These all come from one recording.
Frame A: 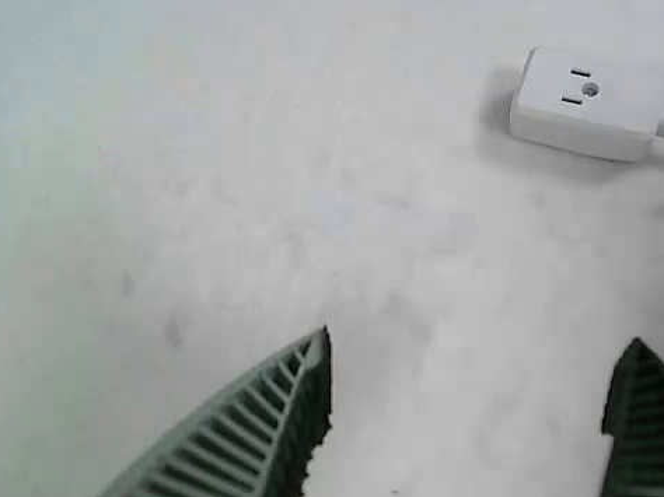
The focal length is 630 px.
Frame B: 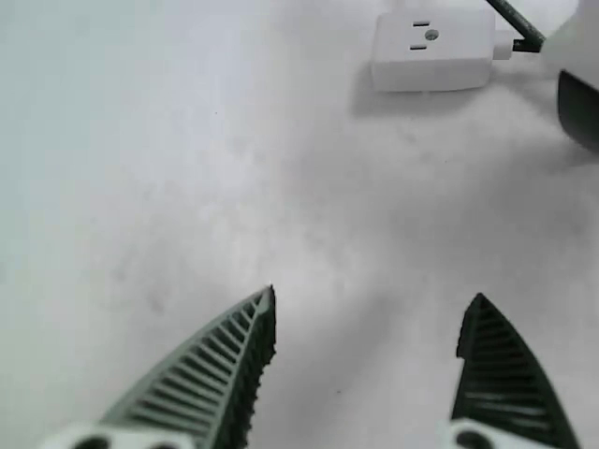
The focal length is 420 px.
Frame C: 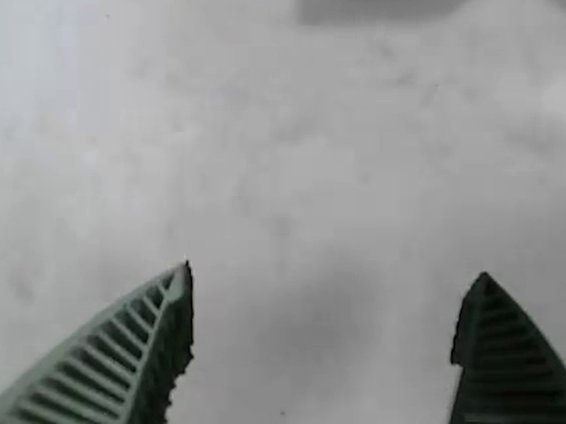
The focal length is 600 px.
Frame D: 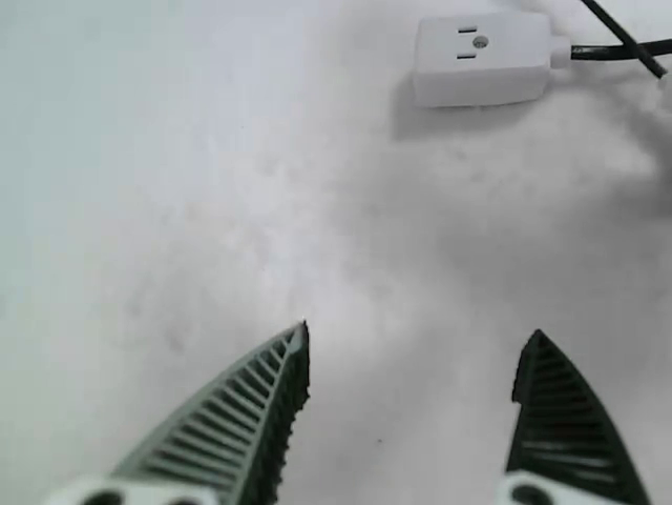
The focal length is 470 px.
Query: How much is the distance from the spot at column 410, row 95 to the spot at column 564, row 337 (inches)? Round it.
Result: 5 inches.
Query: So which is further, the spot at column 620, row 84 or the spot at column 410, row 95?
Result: The spot at column 410, row 95.
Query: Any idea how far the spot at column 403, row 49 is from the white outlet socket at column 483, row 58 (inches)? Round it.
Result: 2 inches.
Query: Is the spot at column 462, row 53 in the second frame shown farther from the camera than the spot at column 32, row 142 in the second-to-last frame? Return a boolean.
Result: False
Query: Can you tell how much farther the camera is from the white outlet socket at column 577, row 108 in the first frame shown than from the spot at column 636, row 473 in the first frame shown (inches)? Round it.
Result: 5 inches.
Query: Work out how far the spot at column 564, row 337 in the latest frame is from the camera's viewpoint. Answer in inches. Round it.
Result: 6 inches.
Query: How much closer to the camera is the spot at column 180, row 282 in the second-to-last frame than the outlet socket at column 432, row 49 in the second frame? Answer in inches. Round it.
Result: 2 inches.
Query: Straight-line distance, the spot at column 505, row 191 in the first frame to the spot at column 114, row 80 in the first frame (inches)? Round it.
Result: 7 inches.
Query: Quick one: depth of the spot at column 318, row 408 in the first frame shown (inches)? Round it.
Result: 4 inches.
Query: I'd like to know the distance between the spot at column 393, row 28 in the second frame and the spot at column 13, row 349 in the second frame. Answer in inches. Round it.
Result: 9 inches.
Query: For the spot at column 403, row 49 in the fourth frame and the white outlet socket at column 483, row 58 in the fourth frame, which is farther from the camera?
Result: The spot at column 403, row 49 in the fourth frame.
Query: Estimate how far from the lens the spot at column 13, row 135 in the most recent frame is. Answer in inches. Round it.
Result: 11 inches.
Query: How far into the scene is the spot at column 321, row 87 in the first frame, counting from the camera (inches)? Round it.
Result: 10 inches.
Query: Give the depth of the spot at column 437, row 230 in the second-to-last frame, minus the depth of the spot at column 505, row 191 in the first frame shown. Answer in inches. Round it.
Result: -2 inches.
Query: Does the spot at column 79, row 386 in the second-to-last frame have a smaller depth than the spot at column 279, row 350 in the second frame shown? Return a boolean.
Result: True
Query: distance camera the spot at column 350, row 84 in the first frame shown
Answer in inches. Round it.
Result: 10 inches.
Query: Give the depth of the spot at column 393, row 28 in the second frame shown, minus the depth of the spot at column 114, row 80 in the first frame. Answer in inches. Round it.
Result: -4 inches.
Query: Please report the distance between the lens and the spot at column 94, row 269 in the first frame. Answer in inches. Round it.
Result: 10 inches.
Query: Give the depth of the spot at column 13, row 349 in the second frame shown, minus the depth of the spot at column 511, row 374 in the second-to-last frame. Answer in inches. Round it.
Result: 5 inches.
